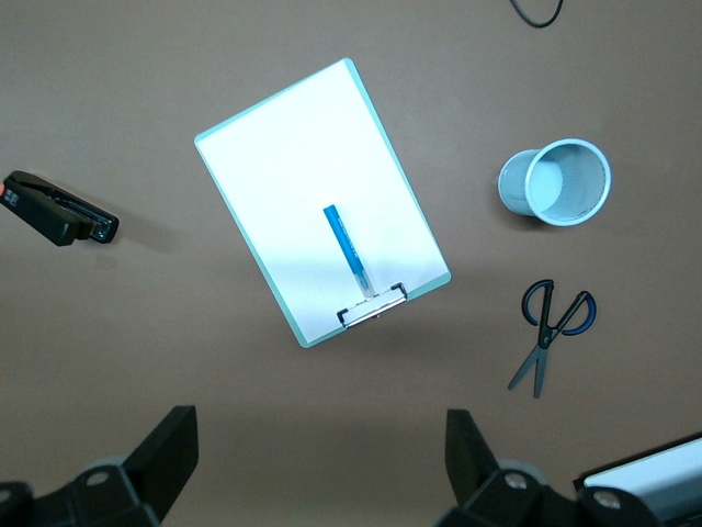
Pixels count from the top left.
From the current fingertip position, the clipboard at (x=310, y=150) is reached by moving four centimetres to the left, sixteen centimetres up and thirty-nine centimetres forward.
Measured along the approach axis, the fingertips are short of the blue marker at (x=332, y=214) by thirty-nine centimetres.
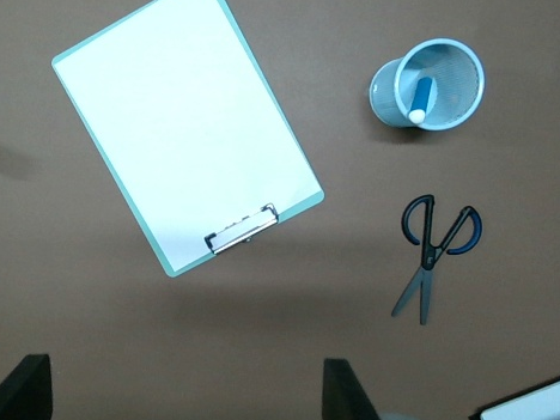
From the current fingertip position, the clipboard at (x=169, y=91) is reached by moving five centimetres to the left, fifteen centimetres up and forty-two centimetres forward.
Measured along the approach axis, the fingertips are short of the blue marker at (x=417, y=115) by thirty centimetres.
